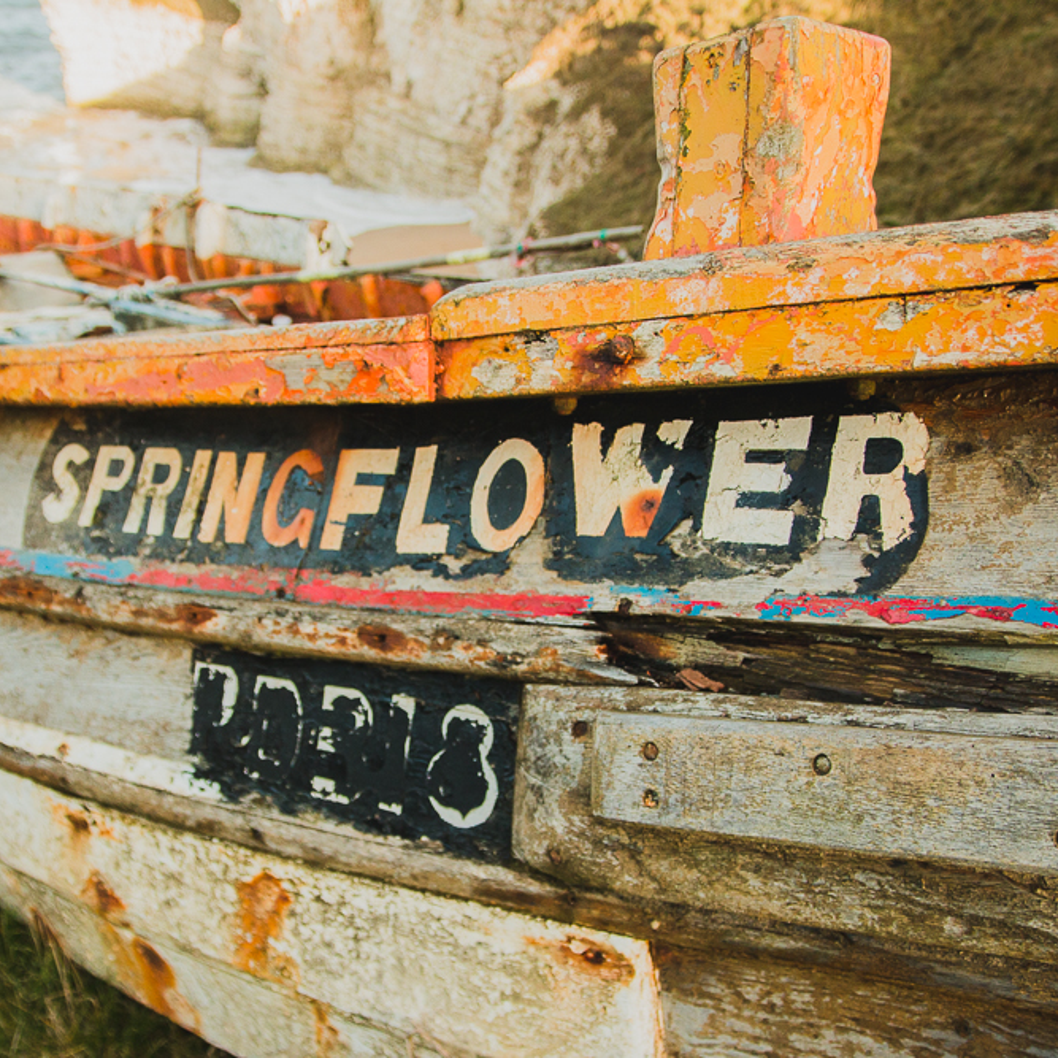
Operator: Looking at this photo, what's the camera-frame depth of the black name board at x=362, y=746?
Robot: Approximately 43.3 inches.
